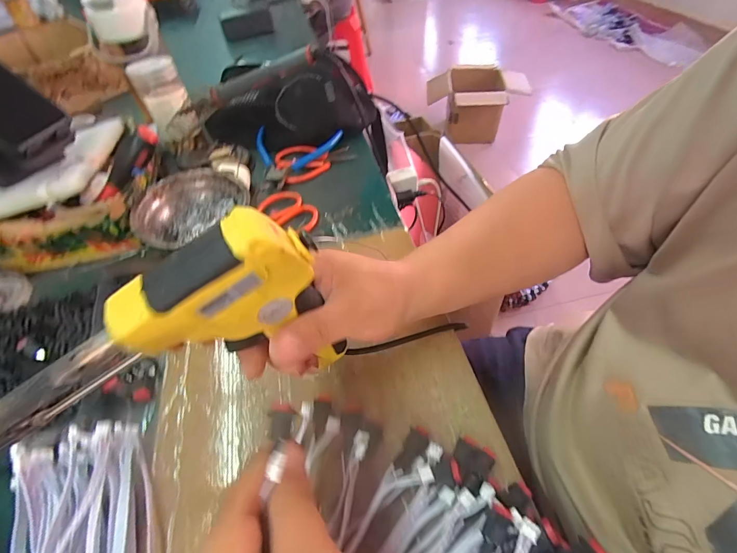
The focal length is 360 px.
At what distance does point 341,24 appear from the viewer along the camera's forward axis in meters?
1.90

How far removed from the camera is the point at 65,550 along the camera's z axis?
0.733 feet

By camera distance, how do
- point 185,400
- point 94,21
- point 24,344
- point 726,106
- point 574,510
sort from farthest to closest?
point 94,21
point 24,344
point 185,400
point 574,510
point 726,106

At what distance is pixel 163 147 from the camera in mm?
534

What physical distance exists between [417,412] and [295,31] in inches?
54.16

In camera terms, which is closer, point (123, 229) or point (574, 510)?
point (574, 510)

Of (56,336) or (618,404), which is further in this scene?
(56,336)

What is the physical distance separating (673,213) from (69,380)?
0.36 m

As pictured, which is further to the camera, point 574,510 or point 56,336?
point 56,336

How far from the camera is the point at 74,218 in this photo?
38.2 cm

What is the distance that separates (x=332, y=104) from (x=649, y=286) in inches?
17.74

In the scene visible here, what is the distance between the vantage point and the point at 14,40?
28.87 inches

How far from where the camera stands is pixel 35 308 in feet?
1.14

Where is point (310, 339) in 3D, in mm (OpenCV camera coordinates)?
(-32, 35, 198)

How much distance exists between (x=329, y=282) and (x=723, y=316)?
23.0cm

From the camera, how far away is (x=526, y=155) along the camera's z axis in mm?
1899

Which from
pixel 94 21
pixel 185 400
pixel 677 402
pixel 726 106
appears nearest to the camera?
pixel 726 106

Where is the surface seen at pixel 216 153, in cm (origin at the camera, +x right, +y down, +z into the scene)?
(-21.6, -17.6, 50.9)

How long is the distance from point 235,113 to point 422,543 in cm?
57.6

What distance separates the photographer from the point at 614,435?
255 mm

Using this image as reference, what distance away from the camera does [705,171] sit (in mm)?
216

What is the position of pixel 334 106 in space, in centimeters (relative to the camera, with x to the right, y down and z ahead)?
(-4.9, -25.0, 52.4)

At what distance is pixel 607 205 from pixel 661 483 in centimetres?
19.5
